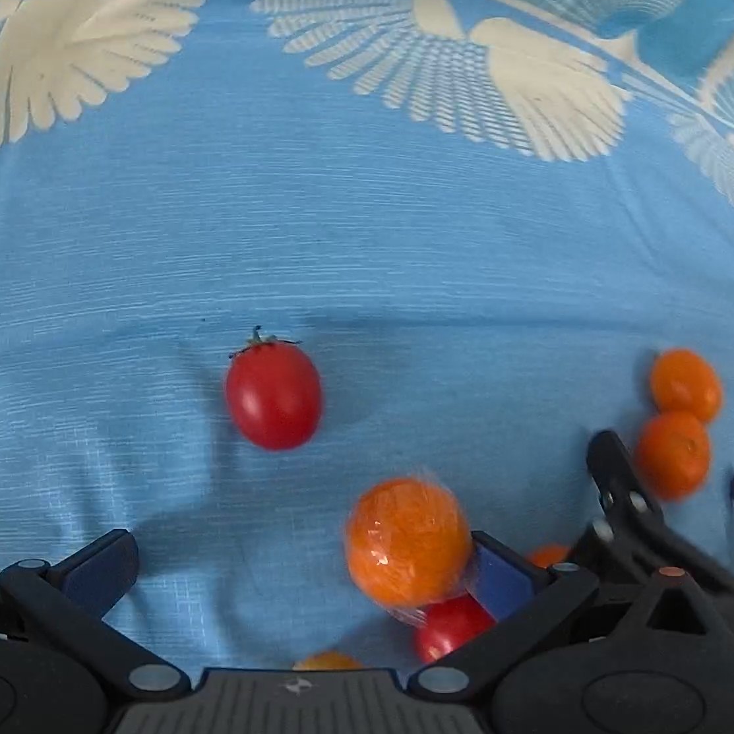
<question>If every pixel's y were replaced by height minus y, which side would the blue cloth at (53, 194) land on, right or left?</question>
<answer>Left</answer>
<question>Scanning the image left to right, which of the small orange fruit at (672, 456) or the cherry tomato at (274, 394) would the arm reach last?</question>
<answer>The small orange fruit</answer>
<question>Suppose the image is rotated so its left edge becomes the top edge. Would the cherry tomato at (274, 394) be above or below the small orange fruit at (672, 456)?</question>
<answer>Above</answer>
